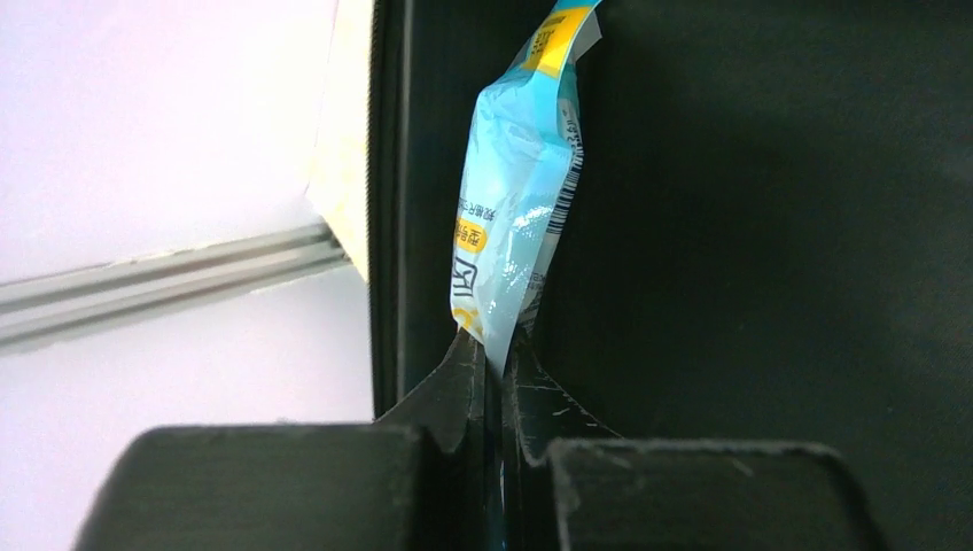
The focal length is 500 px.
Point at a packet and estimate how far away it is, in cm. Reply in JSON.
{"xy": [524, 154], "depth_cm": 10.8}
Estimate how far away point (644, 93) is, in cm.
15.8
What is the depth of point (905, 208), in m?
0.120
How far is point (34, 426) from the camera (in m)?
0.286
